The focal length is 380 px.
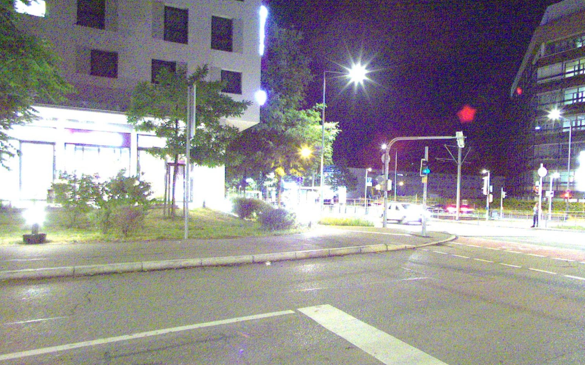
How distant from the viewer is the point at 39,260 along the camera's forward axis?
255 inches

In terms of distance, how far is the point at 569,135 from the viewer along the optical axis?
177ft

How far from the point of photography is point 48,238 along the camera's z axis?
8.43 meters

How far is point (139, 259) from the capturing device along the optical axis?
6963 mm

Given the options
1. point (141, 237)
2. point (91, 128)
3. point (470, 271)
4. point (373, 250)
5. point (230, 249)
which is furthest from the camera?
point (91, 128)

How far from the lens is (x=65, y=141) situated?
18916mm

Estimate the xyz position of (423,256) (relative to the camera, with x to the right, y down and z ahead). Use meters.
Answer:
(3.15, 1.72, 8.98)

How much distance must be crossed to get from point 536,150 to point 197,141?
199ft

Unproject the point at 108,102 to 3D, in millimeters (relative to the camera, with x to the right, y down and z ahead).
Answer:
(-7971, -3299, 16730)

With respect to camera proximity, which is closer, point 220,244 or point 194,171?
point 220,244

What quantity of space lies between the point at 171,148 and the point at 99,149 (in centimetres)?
862

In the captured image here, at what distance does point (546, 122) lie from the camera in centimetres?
5680

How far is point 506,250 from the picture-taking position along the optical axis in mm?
10615

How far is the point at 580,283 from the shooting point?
21.3 ft

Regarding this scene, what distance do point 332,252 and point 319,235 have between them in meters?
1.55

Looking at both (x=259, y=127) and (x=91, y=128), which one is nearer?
(x=91, y=128)

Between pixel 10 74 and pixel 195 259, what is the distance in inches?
192

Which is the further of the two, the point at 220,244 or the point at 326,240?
the point at 326,240

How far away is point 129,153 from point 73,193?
9396 mm

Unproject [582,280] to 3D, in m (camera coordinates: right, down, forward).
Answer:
(5.31, 1.72, 6.73)

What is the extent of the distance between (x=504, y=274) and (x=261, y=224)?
7.22m

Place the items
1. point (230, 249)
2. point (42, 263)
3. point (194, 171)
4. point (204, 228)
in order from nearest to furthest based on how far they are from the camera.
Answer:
point (42, 263), point (230, 249), point (204, 228), point (194, 171)

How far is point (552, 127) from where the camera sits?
6394 centimetres
